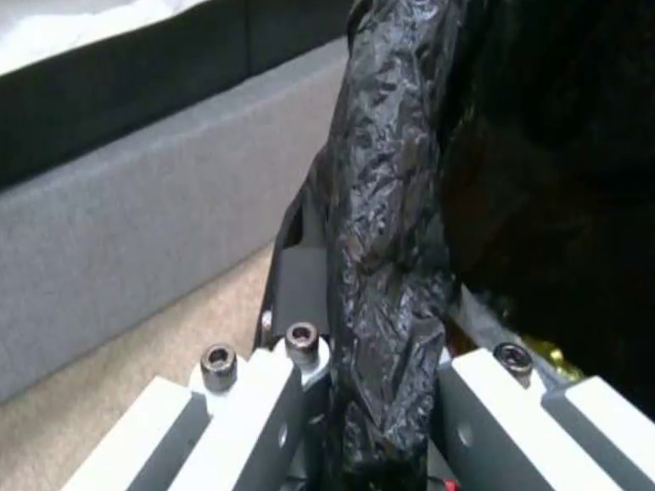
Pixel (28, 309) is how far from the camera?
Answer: Around 0.391m
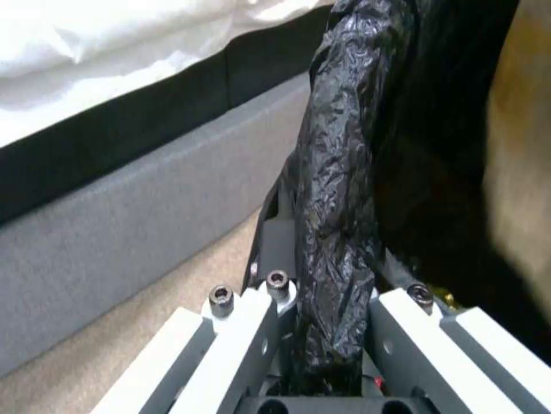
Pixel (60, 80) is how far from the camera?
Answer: Around 0.279m
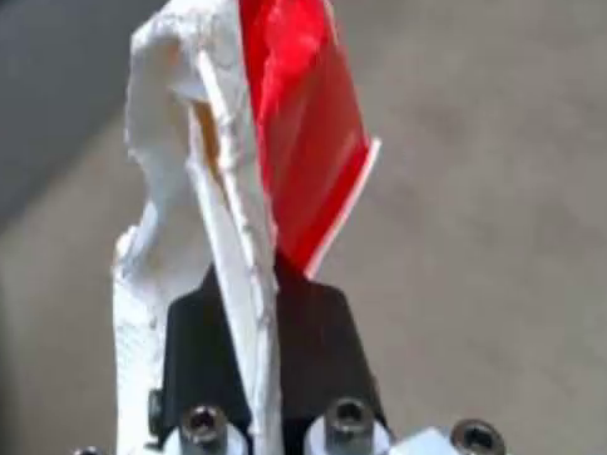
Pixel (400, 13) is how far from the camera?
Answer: Around 0.938m
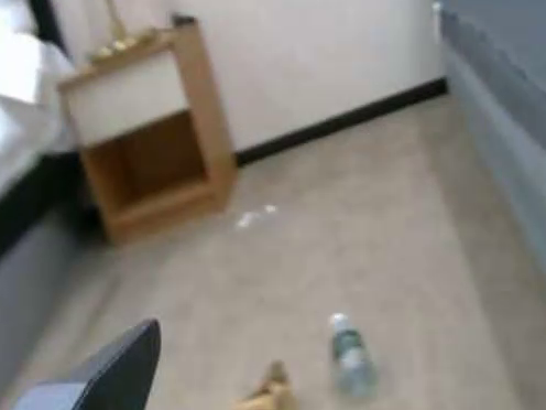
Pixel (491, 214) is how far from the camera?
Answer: Around 1.192m
